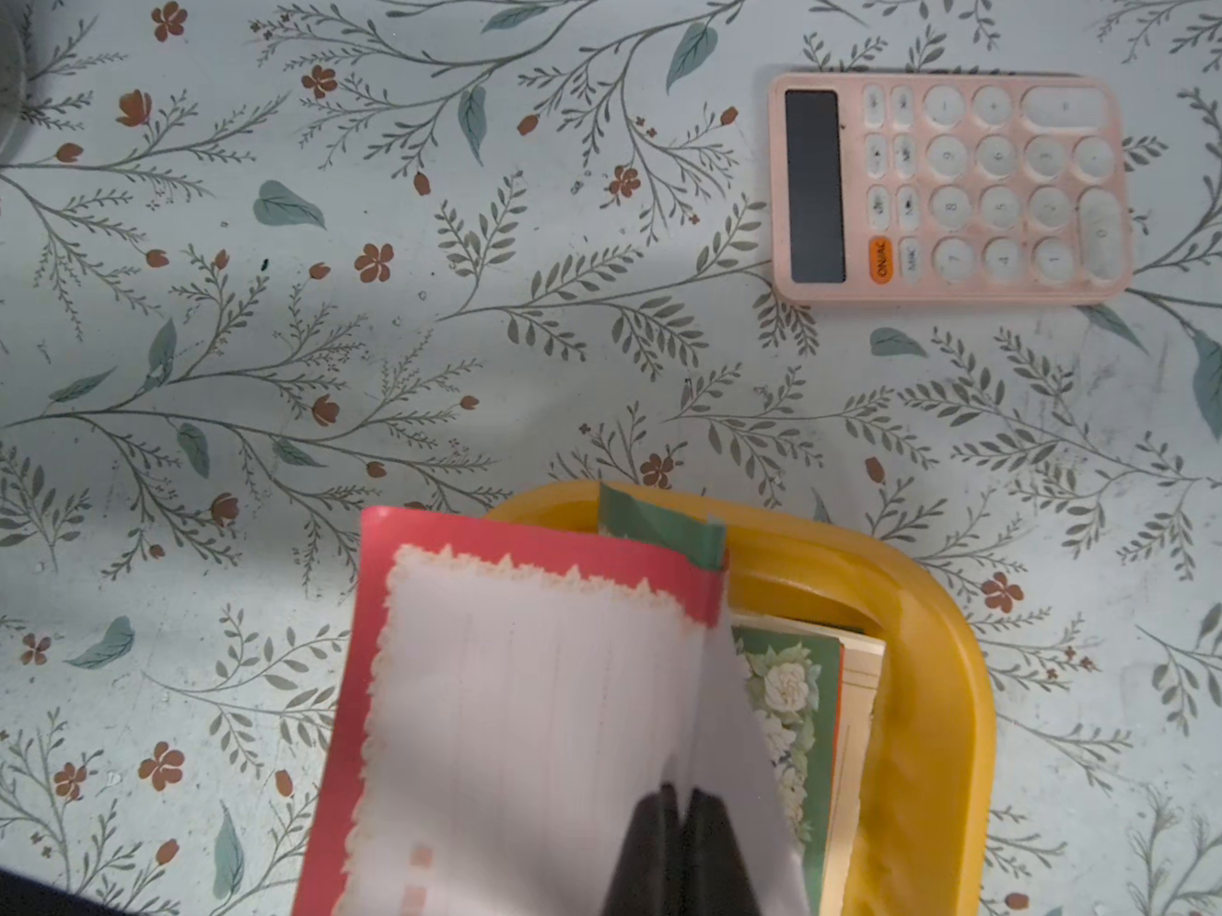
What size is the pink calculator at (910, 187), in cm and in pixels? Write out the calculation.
Physical size ≈ 14.1 cm
Edges: (771, 187), (1123, 189)
Apparent size = √((1123 − 771)² + (189 − 187)²) = 352 px
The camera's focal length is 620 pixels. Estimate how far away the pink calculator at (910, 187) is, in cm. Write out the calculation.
Depth = focal length × physical size / apparent size = 620 × 14.1 / 352 = 24.8 cm
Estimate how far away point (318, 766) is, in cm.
23.5
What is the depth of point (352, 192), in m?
0.262
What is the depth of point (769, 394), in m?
0.250
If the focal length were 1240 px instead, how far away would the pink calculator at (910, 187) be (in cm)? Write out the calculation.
Depth = focal length × physical size / apparent size = 1240 × 14.1 / 352 = 49.7 cm
